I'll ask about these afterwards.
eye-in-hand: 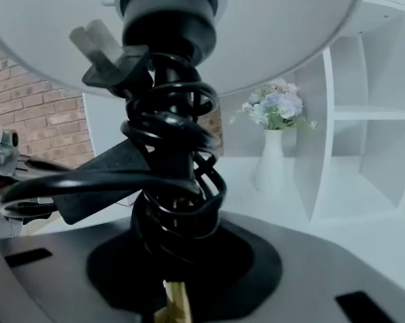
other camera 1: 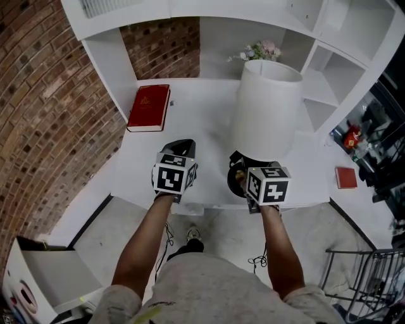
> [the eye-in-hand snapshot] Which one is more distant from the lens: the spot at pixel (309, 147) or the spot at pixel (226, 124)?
the spot at pixel (226, 124)
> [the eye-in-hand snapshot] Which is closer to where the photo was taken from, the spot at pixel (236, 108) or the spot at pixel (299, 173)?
the spot at pixel (299, 173)
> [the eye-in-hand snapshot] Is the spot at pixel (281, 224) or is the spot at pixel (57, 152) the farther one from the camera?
the spot at pixel (57, 152)
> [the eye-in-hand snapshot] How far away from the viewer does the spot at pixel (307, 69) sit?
26.7 cm
